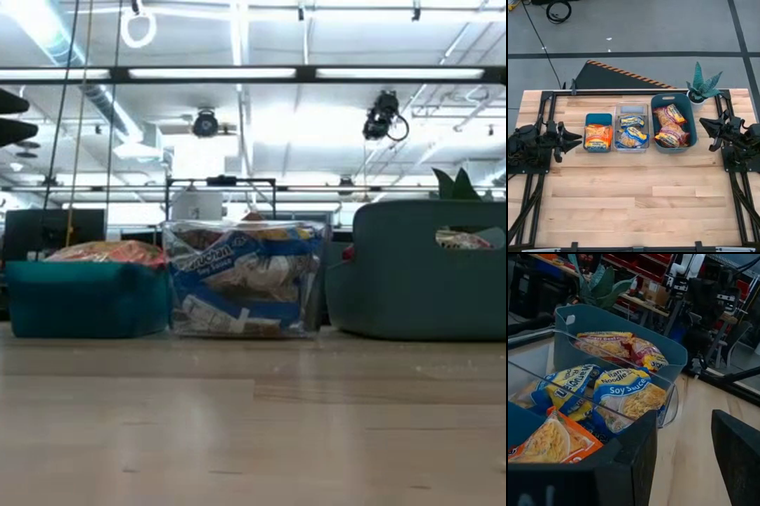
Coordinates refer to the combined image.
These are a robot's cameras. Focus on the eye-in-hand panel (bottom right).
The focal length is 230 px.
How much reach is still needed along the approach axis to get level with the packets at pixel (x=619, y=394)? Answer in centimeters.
18.6 centimeters
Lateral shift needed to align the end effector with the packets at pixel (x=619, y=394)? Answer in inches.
3.0 inches left
